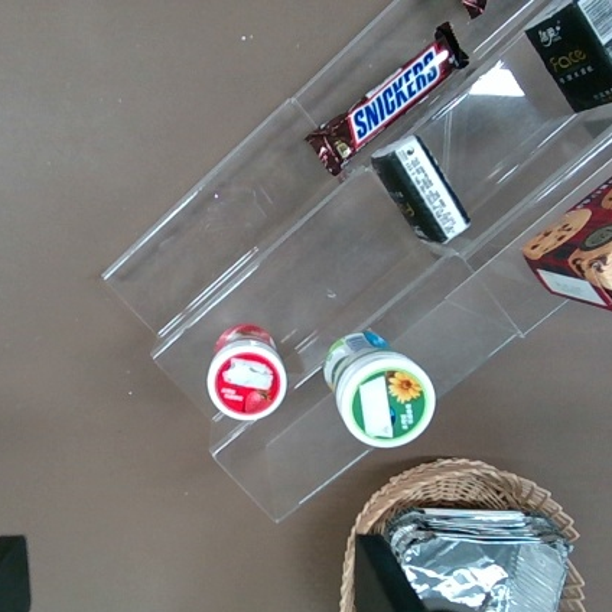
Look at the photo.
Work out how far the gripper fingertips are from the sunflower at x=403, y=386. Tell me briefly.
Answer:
7.8 inches from the fingertips.
